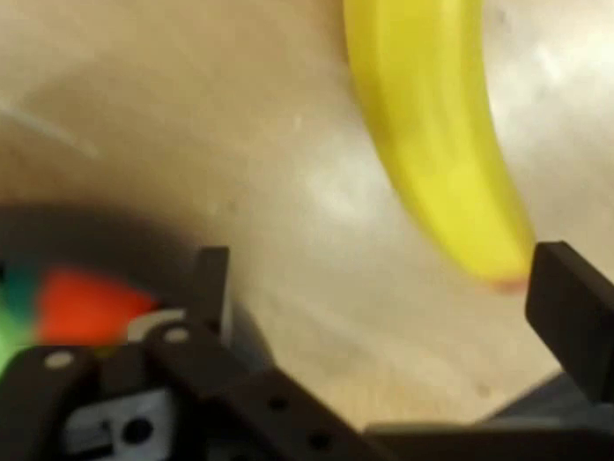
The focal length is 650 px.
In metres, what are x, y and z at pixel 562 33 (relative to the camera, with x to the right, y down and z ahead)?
(0.076, -0.059, 0.197)

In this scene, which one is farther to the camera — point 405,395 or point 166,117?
point 405,395

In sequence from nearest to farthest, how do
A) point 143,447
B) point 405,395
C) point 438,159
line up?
1. point 143,447
2. point 438,159
3. point 405,395

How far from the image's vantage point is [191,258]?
0.240m

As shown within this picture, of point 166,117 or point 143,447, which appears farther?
point 166,117

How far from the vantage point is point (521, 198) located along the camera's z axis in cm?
23.1

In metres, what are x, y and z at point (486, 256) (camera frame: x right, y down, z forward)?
(0.059, 0.009, 0.212)

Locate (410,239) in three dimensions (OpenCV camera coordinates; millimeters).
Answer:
(38, 3, 241)

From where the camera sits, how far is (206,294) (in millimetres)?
133

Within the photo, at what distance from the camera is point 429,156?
0.625ft

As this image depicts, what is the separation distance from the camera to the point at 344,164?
0.723 feet

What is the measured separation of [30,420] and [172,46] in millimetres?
130

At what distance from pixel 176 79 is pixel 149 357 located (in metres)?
0.112

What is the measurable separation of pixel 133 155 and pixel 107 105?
19 mm

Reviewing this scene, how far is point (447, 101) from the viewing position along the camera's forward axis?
0.596 ft

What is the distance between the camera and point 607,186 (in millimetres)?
230

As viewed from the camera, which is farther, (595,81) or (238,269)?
(238,269)

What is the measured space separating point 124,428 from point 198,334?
0.021 m

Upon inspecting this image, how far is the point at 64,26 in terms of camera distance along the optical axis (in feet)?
0.615

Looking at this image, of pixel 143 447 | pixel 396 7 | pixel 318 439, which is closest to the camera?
pixel 318 439

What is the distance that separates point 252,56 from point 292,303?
0.337 feet

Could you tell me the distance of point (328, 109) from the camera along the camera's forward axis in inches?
8.18
